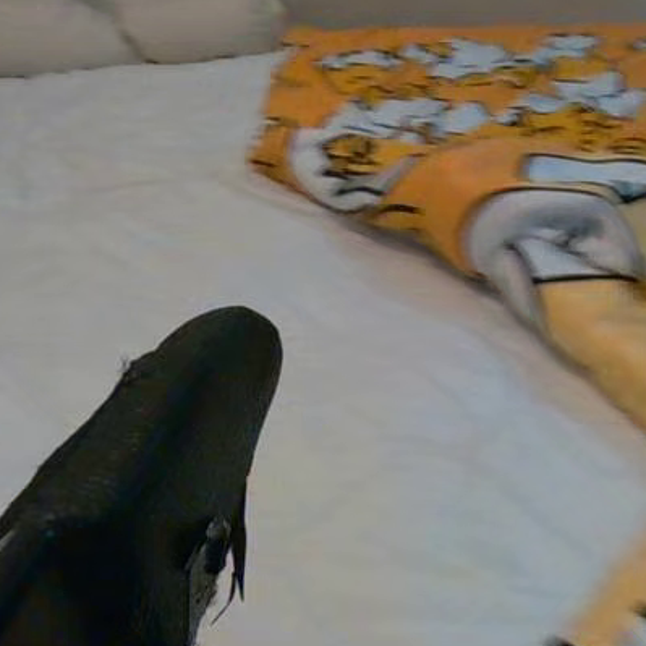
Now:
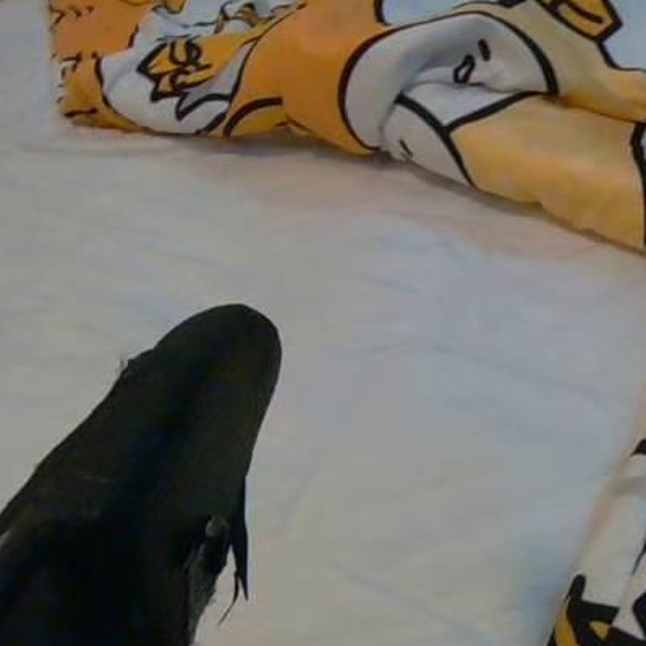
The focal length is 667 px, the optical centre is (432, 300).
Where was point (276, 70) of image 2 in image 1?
[422, 186]
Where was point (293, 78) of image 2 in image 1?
[433, 198]
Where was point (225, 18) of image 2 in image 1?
[406, 128]
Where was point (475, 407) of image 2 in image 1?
[471, 519]
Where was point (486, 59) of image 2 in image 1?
[594, 235]
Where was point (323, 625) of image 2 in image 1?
[273, 645]
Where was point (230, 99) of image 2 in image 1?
[381, 196]
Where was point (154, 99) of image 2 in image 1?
[323, 174]
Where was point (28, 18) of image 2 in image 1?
[254, 76]
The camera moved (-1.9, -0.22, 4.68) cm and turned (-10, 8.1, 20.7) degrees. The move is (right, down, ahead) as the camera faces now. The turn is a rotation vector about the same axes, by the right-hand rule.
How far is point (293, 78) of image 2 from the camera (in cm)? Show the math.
Match in image 1: (433, 198)
Lens distortion: small
Without the rotation = (433, 198) rotated by (10, -8.1, -20.7) degrees = (278, 99)
Disparity in y = 99 - 78 = 21 px
Pixels from centre = 99 - 300 = -201 px
Depth = (focal length * move down - pixels from centre * move ahead) / disparity = (667 * (-0.22) - (-201) * 4.68) / 21 = (-146.74 - (-940.68)) / 21 = 793.94 / 21 = 37.8 cm
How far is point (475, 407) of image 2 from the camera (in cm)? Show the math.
Match in image 1: (471, 519)
Lens distortion: small
Without the rotation = (471, 519) rotated by (10, -8.1, -20.7) degrees = (430, 387)
Disparity in x = 430 - 475 = -45 px
Pixels from centre = 430 - 432 = -2 px
Depth = (focal length * move right - pixels from centre * move ahead) / disparity = (667 * (-1.9) - (-2) * 4.68) / (-45) = (-1267.3 - (-9.36)) / (-45) = -1257.94 / (-45) = 28.0 cm
